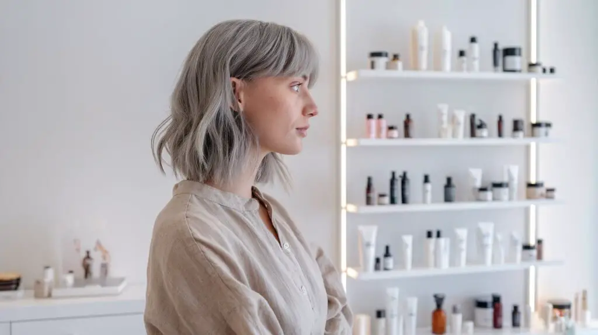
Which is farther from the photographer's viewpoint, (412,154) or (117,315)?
(412,154)

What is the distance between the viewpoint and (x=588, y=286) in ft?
9.94

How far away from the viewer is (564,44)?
2.96m

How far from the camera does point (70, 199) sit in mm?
2412

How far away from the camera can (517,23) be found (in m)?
2.90

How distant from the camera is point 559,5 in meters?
2.95

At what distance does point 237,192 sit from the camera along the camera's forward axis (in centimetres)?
119

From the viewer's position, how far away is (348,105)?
2672mm

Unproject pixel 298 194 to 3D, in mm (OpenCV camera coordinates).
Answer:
(-1, 110, 2643)

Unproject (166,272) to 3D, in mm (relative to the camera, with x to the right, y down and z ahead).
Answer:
(-205, 163, 1012)

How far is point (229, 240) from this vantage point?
1077 mm

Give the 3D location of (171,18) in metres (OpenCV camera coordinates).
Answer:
(-0.48, -0.57, 2.48)

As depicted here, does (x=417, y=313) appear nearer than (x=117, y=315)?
No

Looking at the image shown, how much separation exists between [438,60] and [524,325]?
1.21 m

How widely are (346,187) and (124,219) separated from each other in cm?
89

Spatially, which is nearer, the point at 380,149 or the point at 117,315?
the point at 117,315

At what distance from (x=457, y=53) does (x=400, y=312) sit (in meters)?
1.13

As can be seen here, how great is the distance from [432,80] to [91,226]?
1.50m

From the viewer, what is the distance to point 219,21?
251 centimetres

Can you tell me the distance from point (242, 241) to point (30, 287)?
158 centimetres

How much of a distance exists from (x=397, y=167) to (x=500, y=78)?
0.56 metres
